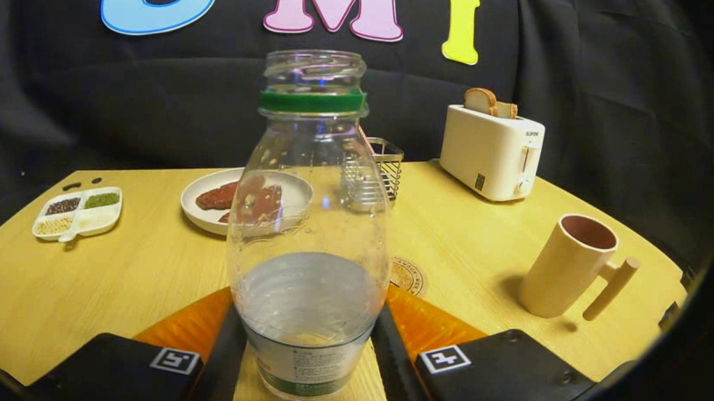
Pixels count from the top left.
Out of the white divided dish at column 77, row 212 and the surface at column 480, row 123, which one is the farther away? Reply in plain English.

In this photo, of the white divided dish at column 77, row 212 and the surface at column 480, row 123, the more distant one is the surface at column 480, row 123.

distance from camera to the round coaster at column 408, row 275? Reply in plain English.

The estimated depth of the round coaster at column 408, row 275 from the camera is 0.318 m.

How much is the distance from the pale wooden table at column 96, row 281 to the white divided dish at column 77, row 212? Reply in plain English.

In the real scene, the pale wooden table at column 96, row 281 and the white divided dish at column 77, row 212 are separated by 0.168 m, point to point.

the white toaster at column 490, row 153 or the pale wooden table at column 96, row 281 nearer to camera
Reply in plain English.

Between the white toaster at column 490, row 153 and the pale wooden table at column 96, row 281, the one more in the foreground is the pale wooden table.

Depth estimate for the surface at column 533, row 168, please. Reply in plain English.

From the lens, the surface at column 533, row 168 is about 0.498 m away.

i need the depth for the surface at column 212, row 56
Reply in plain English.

In this image, the depth of the surface at column 212, row 56 is roughly 0.476 m.

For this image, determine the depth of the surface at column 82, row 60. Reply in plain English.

The surface at column 82, row 60 appears at a camera distance of 0.332 m.

